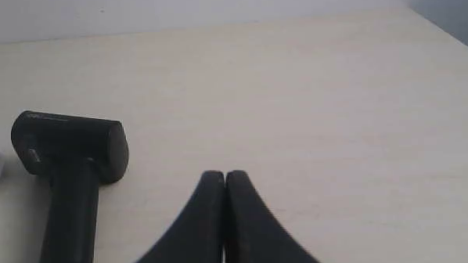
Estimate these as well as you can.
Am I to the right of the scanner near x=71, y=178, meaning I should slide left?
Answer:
Yes
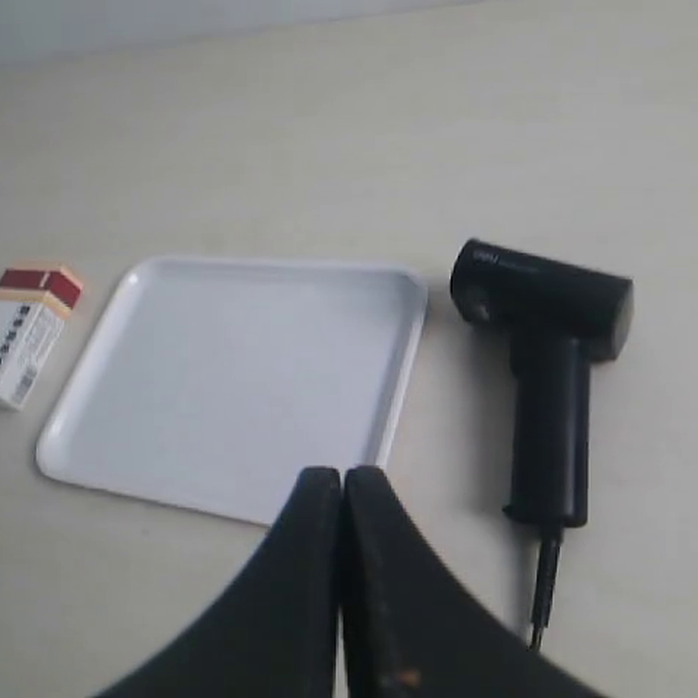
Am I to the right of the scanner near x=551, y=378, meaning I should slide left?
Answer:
No
